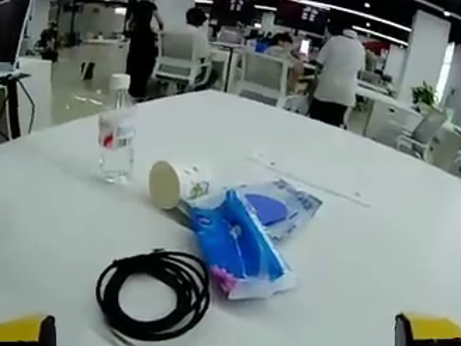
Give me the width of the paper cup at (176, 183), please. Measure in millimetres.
55
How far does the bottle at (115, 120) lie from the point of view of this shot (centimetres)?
42.5
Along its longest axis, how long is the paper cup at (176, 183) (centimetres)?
9.4
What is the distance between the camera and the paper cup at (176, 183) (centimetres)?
40.7
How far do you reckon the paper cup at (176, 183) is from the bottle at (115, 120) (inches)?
5.5
